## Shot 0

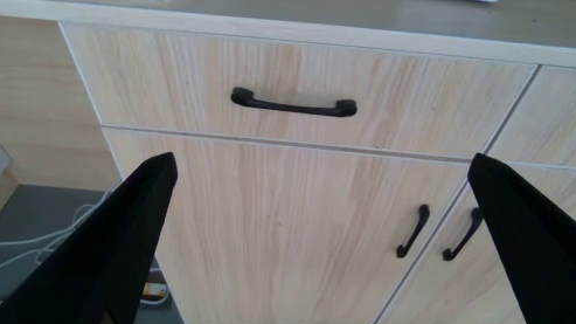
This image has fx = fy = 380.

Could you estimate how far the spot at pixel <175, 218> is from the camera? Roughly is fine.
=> approx. 55 cm
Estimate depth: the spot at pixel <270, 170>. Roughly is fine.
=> approx. 46 cm
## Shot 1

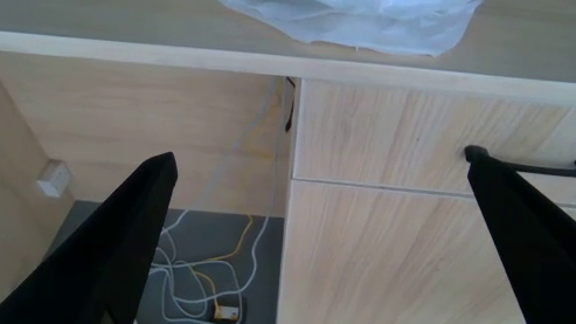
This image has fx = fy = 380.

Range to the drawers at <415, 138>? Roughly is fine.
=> approx. 34 cm
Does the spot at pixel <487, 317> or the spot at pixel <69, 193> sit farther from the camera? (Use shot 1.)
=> the spot at pixel <69, 193>
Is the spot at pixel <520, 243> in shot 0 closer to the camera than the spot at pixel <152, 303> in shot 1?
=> yep
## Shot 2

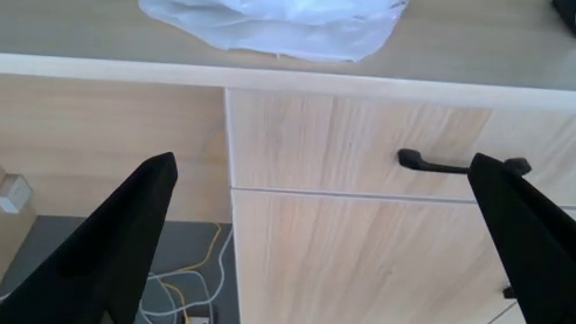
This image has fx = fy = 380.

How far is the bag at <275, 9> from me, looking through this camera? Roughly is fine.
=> approx. 25 cm
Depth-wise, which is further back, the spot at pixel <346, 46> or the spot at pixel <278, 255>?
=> the spot at pixel <278, 255>
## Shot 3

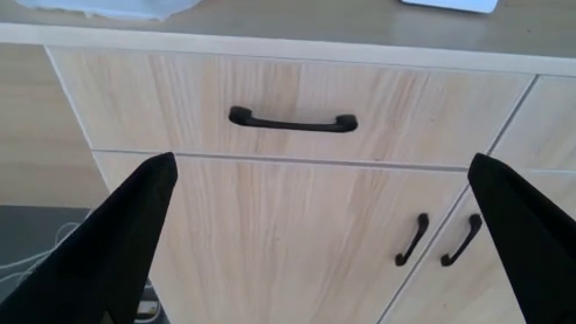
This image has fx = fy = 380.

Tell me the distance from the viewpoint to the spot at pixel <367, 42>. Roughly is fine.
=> approx. 32 cm
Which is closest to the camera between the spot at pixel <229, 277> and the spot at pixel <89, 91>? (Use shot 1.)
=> the spot at pixel <89, 91>
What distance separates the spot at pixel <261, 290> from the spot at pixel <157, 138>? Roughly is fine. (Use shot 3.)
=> approx. 36 cm
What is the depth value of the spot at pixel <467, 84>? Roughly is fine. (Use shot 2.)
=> approx. 29 cm
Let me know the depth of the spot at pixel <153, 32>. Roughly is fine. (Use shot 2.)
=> approx. 32 cm
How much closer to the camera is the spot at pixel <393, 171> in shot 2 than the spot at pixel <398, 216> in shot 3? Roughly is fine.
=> 12 cm
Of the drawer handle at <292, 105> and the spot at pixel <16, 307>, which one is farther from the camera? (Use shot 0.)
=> the drawer handle at <292, 105>
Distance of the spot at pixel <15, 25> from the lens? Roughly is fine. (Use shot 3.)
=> approx. 32 cm
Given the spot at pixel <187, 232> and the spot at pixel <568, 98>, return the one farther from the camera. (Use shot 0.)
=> the spot at pixel <187, 232>
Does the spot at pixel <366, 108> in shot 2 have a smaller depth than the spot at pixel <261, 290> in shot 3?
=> yep
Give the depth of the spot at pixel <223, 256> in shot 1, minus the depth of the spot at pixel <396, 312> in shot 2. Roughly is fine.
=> 53 cm
